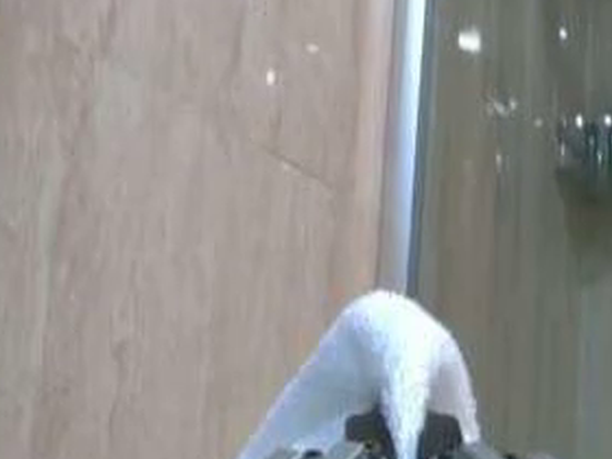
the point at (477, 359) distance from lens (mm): 786
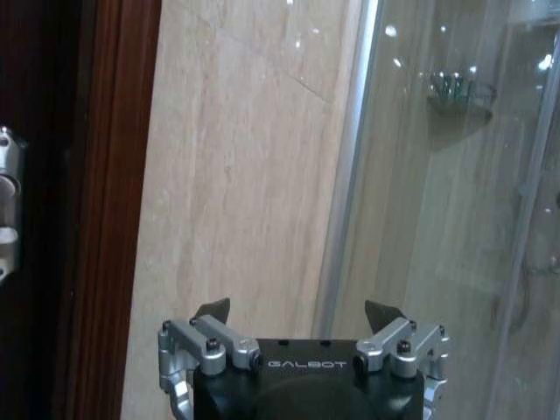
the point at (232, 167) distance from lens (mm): 496
